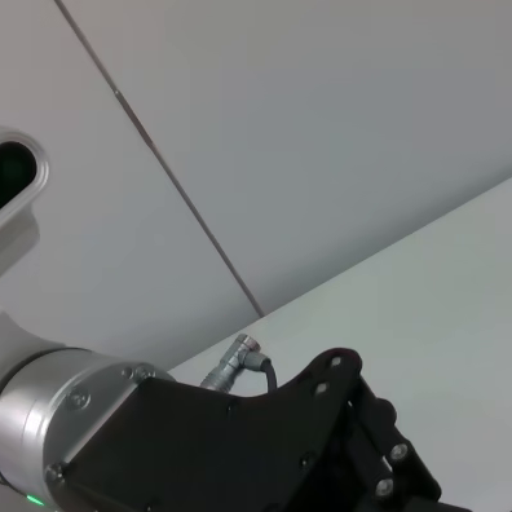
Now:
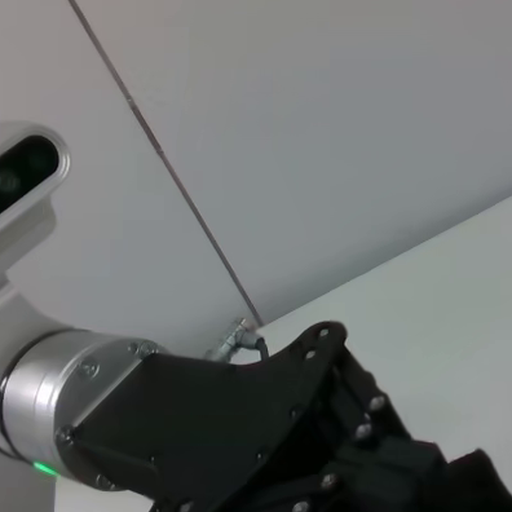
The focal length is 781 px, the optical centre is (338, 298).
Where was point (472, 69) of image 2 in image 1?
[473, 43]
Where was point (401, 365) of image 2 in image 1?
[408, 356]
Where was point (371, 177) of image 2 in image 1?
[371, 161]
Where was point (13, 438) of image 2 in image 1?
[2, 469]
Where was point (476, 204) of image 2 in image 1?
[480, 185]
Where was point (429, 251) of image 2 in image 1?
[433, 235]
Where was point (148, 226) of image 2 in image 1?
[141, 220]
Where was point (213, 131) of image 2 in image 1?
[205, 118]
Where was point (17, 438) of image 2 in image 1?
[6, 469]
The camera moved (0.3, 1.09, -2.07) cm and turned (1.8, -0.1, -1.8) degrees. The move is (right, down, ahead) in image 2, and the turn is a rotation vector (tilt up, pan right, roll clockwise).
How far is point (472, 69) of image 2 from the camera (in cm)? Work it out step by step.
Match in image 1: (473, 43)
Lens distortion: small
Corrected for the turn = (473, 43) rotated by (-1.8, 0.1, 1.8) degrees = (481, 74)
Parallax in x = 481 − 472 = 9 px, too small to triangulate
Depth by eye ≈ 63.4 cm
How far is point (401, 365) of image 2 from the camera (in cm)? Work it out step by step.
Match in image 1: (408, 356)
Lens distortion: small
Corrected for the turn = (408, 356) rotated by (-1.8, 0.1, 1.8) degrees = (407, 383)
Parallax in y = 383 − 365 = 18 px
Pixels from centre = 383 − 298 = 85 px
Depth = (focal length × move down − pixels from centre × move ahead) ÷ parallax = (781 × 1.09 − 85 × (-2.07)) ÷ 18 = (851.29 − (-175.95)) ÷ 18 = 1027.24 ÷ 18 = 57.1 cm
